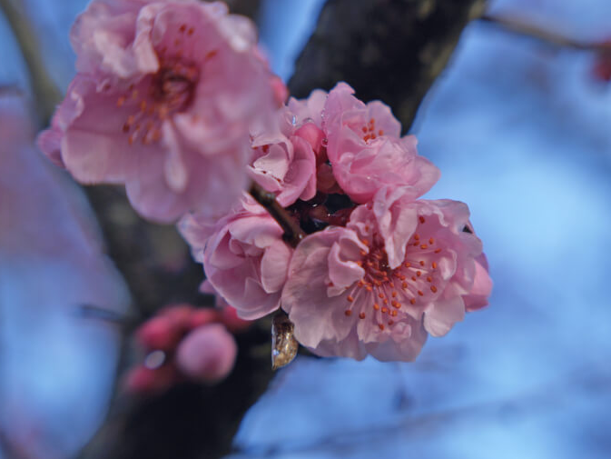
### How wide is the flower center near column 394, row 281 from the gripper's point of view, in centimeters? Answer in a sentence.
The span of the flower center near column 394, row 281 from edge to edge is 1.6 cm.

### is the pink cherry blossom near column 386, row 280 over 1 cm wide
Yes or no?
Yes

